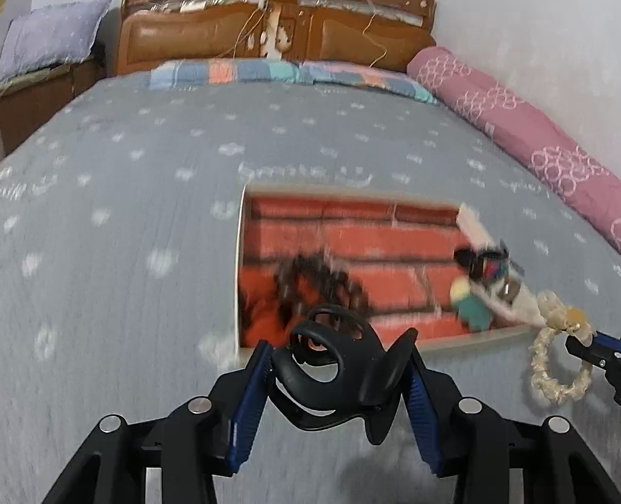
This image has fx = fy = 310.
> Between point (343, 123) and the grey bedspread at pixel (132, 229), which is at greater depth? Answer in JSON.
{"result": "point (343, 123)"}
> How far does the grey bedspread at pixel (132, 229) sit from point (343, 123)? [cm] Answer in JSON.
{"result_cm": 62.2}
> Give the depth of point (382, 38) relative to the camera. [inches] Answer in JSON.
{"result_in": 55.2}
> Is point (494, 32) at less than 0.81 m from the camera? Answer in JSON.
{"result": false}
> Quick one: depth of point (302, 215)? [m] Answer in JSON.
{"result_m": 0.412}
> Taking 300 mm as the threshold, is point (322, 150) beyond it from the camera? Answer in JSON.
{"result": true}
